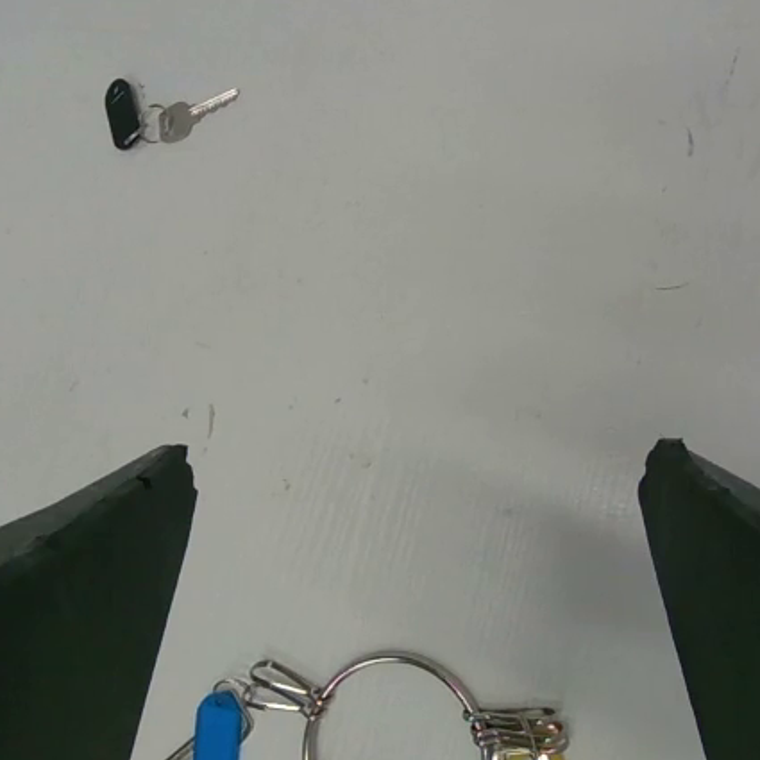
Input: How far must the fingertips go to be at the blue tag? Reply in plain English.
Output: The distance from the fingertips to the blue tag is 263 millimetres.
